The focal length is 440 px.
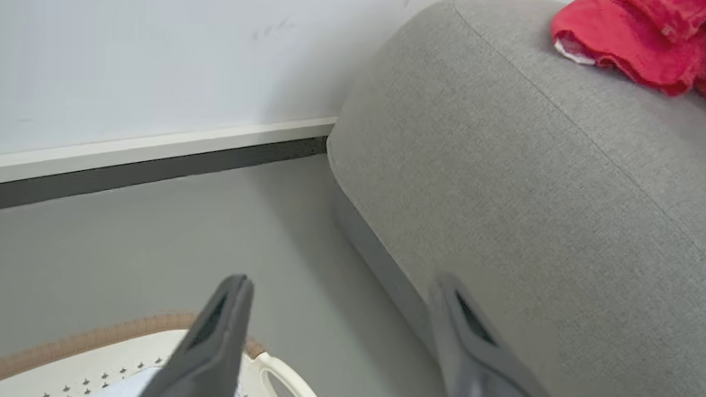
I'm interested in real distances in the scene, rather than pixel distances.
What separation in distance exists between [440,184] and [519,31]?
15.7cm

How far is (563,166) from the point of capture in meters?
0.367

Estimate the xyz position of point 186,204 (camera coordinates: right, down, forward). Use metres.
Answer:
(-0.217, 0.008, 0.566)

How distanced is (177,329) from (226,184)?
0.343m

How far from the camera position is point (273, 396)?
12.06 inches

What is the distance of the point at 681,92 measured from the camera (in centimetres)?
41.0

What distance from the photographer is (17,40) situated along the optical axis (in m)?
0.362

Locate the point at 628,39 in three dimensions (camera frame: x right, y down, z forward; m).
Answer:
(0.245, -0.141, 0.415)

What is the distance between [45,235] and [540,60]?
528mm

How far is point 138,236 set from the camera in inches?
19.89

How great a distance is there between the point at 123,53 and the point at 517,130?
0.373 metres

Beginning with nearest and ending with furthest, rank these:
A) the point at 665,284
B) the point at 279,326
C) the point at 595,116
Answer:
1. the point at 665,284
2. the point at 595,116
3. the point at 279,326

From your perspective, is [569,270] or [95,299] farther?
[95,299]

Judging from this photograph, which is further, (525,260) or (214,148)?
(214,148)

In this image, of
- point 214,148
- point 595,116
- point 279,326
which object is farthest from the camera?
point 214,148

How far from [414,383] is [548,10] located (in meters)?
0.434

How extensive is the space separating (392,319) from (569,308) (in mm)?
260

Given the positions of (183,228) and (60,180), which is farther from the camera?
(183,228)

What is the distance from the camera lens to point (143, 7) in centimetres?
41.0

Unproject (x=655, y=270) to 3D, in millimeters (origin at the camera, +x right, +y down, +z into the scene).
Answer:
(223, 53, 326)

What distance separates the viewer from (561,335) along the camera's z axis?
365 mm

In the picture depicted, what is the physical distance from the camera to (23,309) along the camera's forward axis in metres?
0.397

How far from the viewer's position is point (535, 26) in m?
0.436
